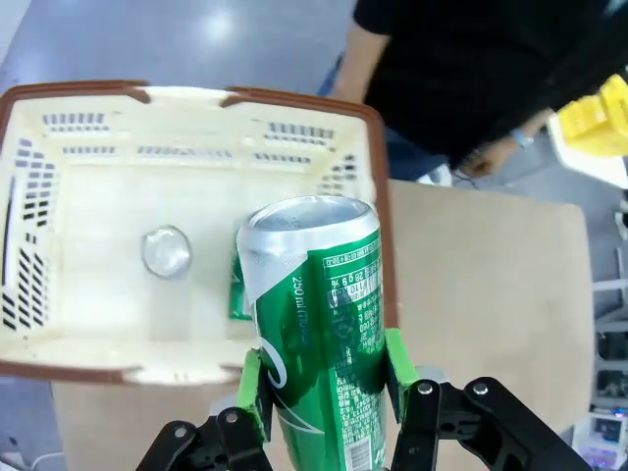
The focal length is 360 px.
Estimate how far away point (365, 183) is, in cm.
33.9
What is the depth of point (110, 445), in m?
0.368
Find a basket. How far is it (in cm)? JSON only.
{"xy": [108, 162], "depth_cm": 40.8}
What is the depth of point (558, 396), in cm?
71.3
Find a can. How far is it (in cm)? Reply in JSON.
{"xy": [308, 249], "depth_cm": 10.4}
